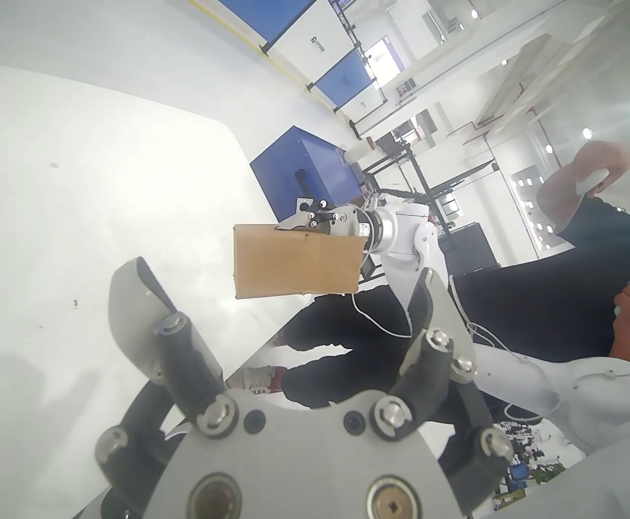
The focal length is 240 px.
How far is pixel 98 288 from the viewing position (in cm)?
31.0

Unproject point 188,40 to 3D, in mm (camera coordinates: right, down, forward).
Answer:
(-1043, -1940, 1939)

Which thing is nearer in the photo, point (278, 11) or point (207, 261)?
point (207, 261)

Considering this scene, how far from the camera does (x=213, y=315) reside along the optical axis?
1.424ft

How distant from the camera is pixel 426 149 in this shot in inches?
238.92

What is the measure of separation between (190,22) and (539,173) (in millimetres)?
6881

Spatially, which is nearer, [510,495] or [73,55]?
[73,55]

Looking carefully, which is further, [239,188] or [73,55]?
[73,55]

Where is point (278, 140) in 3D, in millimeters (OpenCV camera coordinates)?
(-91, -389, 764)

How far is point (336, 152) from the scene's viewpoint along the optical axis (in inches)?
43.51

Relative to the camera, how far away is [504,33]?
3939 millimetres

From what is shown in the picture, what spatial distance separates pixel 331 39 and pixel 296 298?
4.581 m

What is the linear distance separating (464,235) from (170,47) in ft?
14.233

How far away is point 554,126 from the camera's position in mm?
4372

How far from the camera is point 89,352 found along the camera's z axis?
0.905 ft

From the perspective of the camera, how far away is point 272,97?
2.954m

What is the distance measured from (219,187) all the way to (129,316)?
565mm
